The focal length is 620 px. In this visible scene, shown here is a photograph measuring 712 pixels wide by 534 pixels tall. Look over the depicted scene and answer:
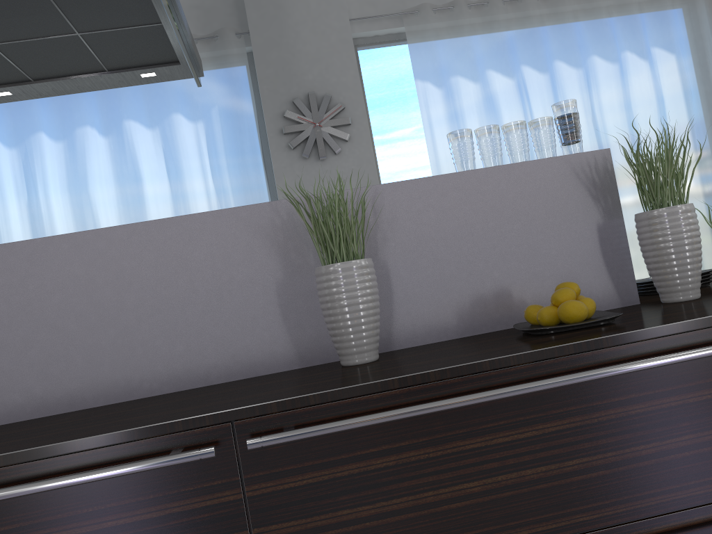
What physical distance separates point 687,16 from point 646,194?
4351 mm

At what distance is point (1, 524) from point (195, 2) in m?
4.40

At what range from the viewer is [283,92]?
455 centimetres

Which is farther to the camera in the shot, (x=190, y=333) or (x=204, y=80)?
(x=204, y=80)

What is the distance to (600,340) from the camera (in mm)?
1212

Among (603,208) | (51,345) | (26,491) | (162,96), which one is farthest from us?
(162,96)

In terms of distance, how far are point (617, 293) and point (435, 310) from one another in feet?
1.70

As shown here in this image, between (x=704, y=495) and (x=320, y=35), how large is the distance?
4.15 m

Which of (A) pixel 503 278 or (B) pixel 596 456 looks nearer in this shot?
(B) pixel 596 456

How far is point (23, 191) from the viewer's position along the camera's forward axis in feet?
14.3

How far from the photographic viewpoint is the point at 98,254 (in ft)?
5.17

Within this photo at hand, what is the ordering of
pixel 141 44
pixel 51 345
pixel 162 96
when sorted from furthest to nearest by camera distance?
pixel 162 96 > pixel 141 44 > pixel 51 345

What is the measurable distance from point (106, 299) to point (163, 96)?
3.36 meters

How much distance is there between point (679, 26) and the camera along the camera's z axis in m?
5.03

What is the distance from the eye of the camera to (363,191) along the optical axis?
1660 millimetres

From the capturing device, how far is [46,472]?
109cm

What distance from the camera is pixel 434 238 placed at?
1.67 m

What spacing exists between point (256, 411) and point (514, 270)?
0.87m

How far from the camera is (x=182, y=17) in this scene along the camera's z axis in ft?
6.85

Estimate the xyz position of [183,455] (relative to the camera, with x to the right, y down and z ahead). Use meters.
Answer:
(-0.30, 0.33, 1.07)

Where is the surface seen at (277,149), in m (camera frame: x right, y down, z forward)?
(-0.57, -0.87, 4.53)

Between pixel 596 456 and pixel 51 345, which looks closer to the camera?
pixel 596 456

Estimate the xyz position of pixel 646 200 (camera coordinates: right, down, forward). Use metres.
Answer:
(0.77, -0.18, 1.64)
